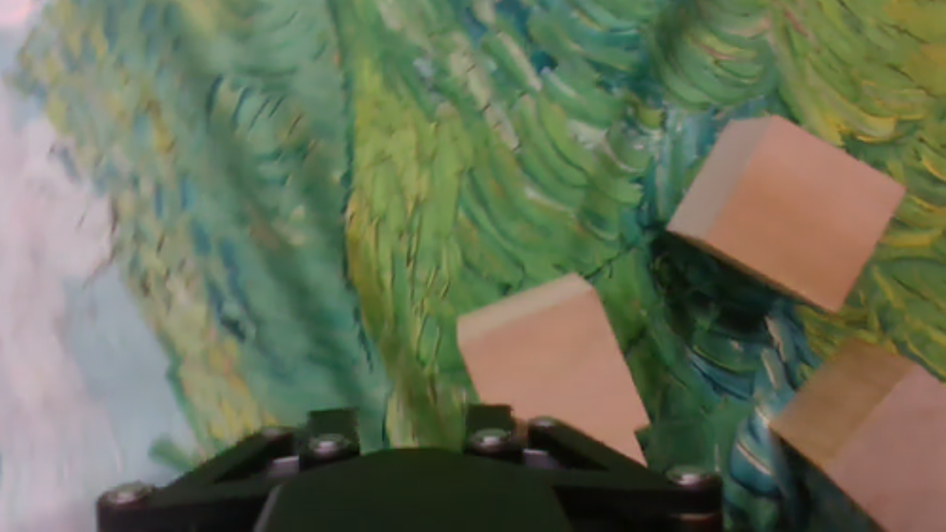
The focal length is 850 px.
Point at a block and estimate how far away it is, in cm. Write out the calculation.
Position in the image: (871, 421)
Endpoints: (849, 497), (944, 387)
Apparent span = sqrt((944 - 849)^2 + (497 - 387)^2) = 145 px
Physical span: about 5.8 cm
Depth = focal length * physical span / apparent span = 850 * 5.8 / 145 = 34.0 cm
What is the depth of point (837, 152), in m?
0.340
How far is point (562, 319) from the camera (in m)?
0.345
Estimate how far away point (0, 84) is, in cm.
40.7
